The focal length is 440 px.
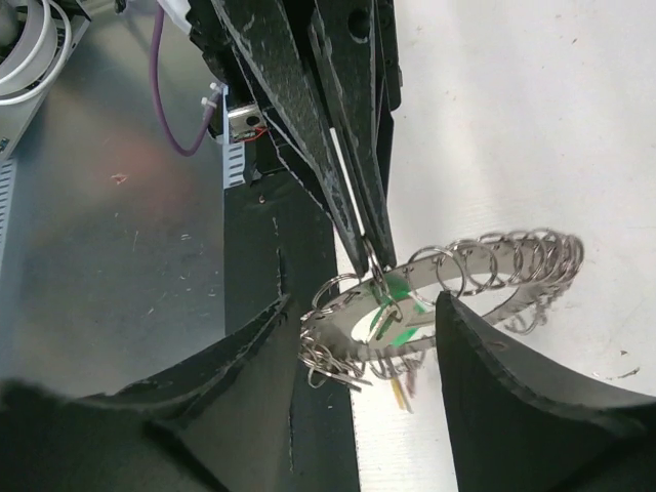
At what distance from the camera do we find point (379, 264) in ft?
0.536

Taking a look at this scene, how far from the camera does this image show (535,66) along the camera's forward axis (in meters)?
0.424

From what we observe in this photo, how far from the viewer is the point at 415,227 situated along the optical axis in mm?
423

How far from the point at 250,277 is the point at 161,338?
4.71 inches

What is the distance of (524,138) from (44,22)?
635 mm

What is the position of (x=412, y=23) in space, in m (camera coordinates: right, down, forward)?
(0.096, -0.252, 0.492)

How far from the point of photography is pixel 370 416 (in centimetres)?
38.8

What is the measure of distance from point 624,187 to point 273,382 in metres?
0.381

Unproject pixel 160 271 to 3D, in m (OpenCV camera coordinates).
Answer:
(-0.187, 0.029, 0.519)

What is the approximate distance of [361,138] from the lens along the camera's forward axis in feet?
0.504

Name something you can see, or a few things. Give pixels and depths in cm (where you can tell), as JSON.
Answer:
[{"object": "green tag", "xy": [399, 281], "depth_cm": 16.4}, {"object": "keyring", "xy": [509, 269]}, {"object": "yellow-tagged key", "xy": [402, 392], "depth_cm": 38.4}]

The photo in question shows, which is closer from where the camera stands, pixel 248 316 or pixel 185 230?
pixel 248 316

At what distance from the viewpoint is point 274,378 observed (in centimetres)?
11.1

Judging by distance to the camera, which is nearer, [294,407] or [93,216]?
[294,407]

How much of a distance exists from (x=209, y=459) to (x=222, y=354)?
0.029 metres

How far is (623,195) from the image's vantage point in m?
0.360

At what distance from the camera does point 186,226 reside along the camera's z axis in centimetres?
52.4

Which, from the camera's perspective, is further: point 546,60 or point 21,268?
point 21,268
